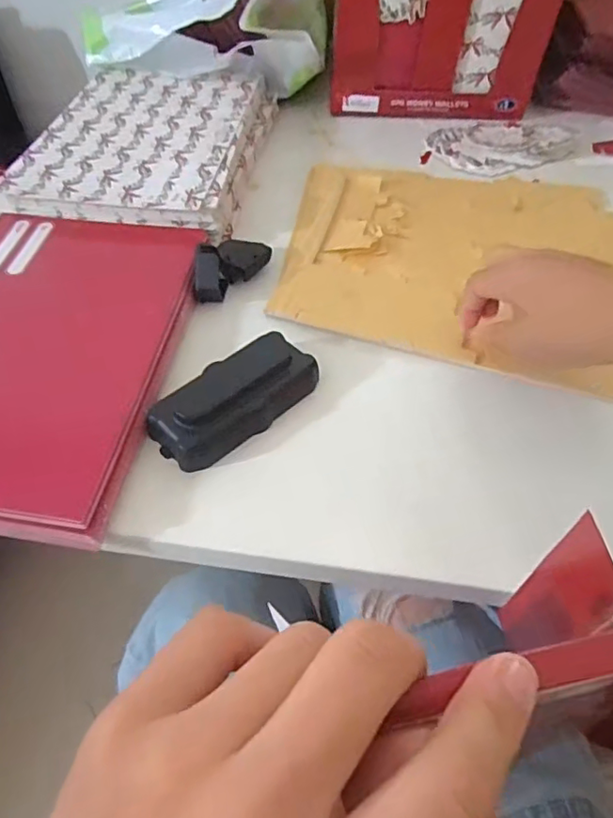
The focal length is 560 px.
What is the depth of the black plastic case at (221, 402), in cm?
34.4
